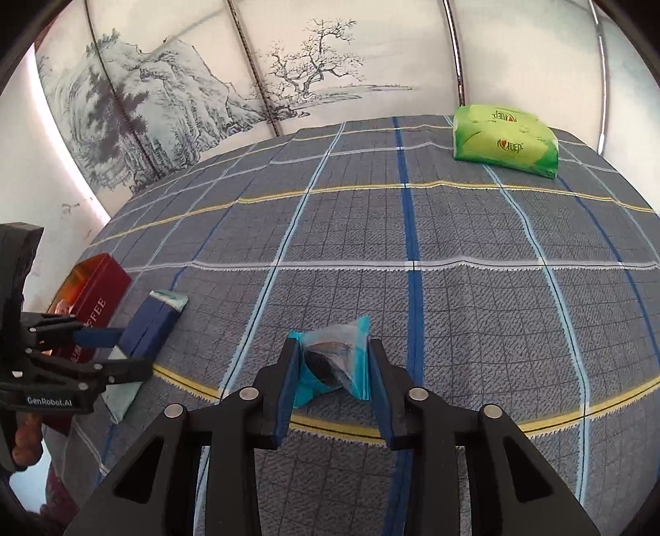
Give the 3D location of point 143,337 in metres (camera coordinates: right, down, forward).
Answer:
(-0.152, 0.047, 0.161)

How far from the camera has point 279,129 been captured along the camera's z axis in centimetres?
60.1

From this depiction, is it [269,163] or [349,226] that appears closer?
[349,226]

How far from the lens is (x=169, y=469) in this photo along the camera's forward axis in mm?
39

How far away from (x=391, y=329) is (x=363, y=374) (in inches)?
1.76

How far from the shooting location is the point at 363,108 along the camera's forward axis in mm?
514

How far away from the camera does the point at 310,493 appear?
8.7cm

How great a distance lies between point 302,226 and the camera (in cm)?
22.4

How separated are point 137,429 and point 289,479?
0.13m

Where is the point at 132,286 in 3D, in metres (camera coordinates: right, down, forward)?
(-0.249, 0.009, 0.246)

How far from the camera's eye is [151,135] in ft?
1.94

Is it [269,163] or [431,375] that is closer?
[431,375]

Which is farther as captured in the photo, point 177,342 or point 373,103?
point 373,103

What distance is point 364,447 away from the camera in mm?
99

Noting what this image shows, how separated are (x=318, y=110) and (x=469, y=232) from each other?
0.56 metres

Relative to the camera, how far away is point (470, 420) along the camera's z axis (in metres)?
0.06

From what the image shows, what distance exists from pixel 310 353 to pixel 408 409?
5.2cm
